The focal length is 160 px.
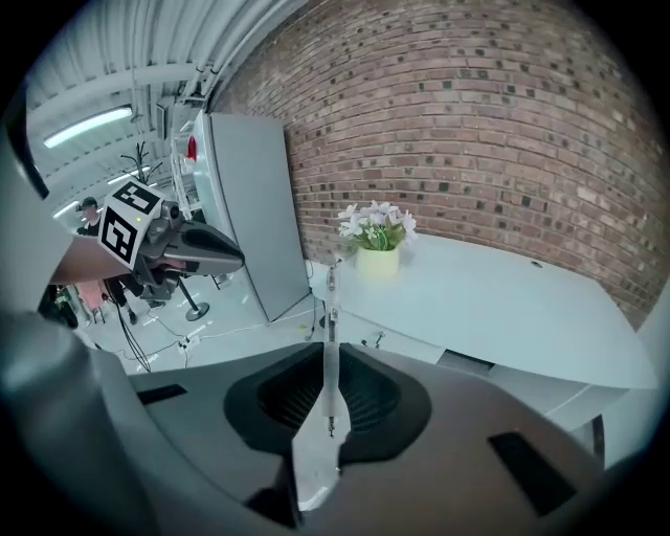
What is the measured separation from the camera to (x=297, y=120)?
879mm

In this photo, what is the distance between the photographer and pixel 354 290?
0.406m

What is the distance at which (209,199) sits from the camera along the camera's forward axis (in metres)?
0.796

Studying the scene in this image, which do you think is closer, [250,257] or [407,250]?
[407,250]

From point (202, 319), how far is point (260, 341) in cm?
79.9

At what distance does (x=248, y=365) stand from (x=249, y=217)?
1.067 metres

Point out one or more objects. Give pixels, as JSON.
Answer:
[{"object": "probable pen", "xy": [329, 304]}]

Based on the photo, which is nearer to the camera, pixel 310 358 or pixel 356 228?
pixel 310 358

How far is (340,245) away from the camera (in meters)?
1.163

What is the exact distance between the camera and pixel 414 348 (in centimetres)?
36.2

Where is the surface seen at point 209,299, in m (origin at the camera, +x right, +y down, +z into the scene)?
(-1.498, 0.400, 1.623)

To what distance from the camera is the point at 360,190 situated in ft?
2.870

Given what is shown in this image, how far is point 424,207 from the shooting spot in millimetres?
704

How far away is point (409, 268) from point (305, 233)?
105.1cm

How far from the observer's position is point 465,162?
1.628 ft

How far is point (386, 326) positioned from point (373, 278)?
16.2 centimetres

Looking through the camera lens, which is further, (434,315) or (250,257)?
(250,257)

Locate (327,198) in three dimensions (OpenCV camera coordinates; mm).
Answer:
(-43, -478, 1051)
